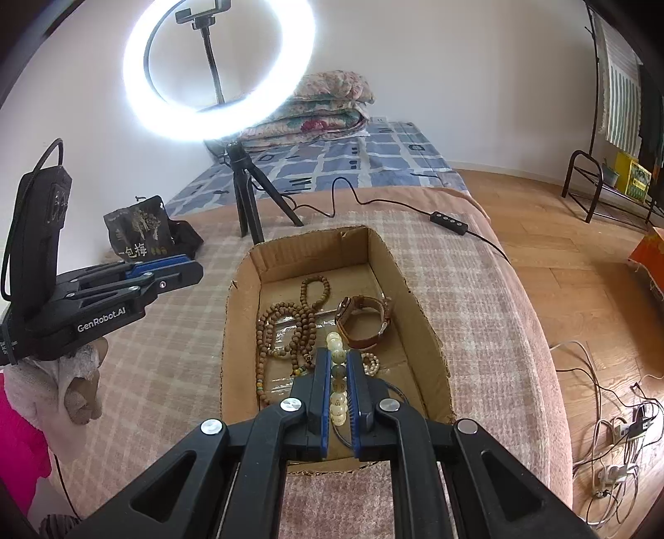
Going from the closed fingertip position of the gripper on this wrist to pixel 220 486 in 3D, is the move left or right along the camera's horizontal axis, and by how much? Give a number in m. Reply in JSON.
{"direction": "left", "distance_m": 0.033}

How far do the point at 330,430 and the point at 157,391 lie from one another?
0.739 feet

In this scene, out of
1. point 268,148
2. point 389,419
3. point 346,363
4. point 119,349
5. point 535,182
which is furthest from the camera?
point 535,182

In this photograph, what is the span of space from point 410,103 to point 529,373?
155.6 centimetres

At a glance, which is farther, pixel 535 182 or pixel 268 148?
pixel 535 182

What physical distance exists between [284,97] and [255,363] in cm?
31.5

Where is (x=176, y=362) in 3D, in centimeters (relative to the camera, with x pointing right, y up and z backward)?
(-20.4, -9.6, -27.6)

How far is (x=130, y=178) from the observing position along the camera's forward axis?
59.5 centimetres

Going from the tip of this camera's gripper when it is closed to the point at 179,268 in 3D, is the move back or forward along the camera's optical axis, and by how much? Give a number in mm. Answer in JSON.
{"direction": "forward", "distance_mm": 37}

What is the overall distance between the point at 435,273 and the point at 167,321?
1.306ft

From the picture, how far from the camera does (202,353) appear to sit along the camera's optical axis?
0.284 metres

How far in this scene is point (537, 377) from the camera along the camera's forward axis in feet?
0.646

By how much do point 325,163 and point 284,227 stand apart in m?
0.406

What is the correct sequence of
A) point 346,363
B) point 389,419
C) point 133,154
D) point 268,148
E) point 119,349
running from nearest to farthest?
1. point 389,419
2. point 346,363
3. point 119,349
4. point 133,154
5. point 268,148

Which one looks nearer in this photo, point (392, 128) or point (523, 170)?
point (392, 128)

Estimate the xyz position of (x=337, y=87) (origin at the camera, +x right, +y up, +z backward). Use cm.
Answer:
(1.5, 78.8, -77.3)

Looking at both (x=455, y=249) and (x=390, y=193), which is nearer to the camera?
(x=455, y=249)

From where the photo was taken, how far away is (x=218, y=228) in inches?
19.65

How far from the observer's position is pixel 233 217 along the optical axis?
52.2 centimetres

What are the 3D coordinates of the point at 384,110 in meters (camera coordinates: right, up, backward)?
(0.301, 1.063, -1.234)

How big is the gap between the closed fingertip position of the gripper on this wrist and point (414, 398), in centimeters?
12.6

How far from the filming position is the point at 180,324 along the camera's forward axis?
322 millimetres

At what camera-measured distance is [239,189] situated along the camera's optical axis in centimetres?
34.1

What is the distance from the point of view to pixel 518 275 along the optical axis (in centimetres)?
73.2

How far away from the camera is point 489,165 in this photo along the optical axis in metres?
1.342

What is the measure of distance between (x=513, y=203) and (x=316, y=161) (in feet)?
3.517

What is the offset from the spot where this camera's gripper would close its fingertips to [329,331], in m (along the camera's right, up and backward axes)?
(-0.006, -0.012, -0.149)
